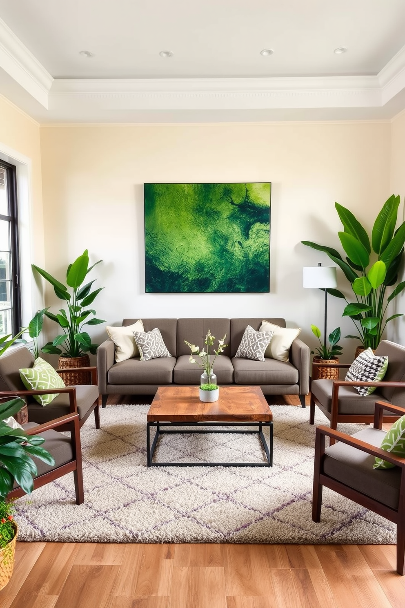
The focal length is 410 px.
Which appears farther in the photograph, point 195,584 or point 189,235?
point 189,235

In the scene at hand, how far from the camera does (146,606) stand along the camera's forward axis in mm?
1738

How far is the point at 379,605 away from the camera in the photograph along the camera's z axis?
175 centimetres

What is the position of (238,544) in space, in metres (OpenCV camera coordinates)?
(0.19, 1.25, 2.13)

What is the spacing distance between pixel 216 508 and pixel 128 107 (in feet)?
12.7

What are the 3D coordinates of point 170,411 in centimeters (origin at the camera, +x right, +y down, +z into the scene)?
(-22, 75, 287)

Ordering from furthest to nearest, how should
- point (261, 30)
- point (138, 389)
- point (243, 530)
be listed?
1. point (138, 389)
2. point (261, 30)
3. point (243, 530)

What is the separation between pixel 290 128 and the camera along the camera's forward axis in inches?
187

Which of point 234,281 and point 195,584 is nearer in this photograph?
point 195,584

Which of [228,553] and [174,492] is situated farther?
[174,492]

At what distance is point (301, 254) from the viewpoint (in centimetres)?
489

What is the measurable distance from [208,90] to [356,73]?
1496mm

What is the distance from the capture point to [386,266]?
434cm

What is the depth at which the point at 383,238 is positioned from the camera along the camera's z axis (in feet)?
14.0

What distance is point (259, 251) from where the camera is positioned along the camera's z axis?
4840mm

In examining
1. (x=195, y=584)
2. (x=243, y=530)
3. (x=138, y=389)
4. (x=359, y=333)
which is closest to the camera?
(x=195, y=584)

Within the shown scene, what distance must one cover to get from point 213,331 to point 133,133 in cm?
249

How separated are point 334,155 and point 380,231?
3.60 ft

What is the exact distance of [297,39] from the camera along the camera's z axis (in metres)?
3.47

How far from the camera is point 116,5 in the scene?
9.95 ft

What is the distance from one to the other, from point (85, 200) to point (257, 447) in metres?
3.40

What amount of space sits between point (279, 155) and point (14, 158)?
290 centimetres

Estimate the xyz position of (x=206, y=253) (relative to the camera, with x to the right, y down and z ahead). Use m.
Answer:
(0.05, -0.59, 4.84)
